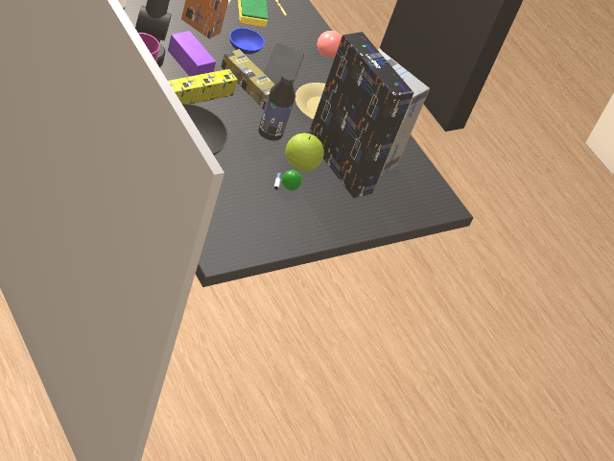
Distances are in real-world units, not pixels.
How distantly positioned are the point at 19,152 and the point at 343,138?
897 mm

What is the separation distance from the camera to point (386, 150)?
2.527m

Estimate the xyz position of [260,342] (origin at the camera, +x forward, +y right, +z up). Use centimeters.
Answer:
(349.1, -13.3, -32.0)

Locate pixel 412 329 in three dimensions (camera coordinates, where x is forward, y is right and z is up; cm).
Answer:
(367.7, 31.7, -30.0)

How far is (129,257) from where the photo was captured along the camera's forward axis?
98.57 inches

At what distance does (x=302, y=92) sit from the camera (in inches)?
109.43

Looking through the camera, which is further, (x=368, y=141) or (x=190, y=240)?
(x=368, y=141)

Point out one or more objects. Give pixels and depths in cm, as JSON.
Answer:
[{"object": "ball", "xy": [292, 180], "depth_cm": 253.4}, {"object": "box", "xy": [360, 113], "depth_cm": 250.8}]

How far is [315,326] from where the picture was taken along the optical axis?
358.8cm

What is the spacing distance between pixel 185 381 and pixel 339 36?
1058 millimetres

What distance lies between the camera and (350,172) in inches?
101.76

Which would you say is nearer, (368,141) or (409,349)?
(368,141)

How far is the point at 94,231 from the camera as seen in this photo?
265.6cm

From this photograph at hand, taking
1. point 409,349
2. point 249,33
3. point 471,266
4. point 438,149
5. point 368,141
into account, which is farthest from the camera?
point 438,149

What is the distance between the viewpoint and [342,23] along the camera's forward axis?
4.690 metres

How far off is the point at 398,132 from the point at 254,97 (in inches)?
14.13

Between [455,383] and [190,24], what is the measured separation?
1369 millimetres

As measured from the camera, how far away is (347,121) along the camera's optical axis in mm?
2552
